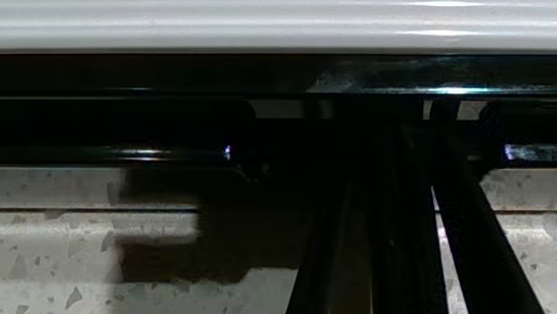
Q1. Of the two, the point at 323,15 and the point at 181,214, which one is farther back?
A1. The point at 181,214

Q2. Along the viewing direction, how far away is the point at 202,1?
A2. 12 cm

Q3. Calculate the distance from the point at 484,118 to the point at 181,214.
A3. 9 cm

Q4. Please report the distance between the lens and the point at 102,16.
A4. 12 cm

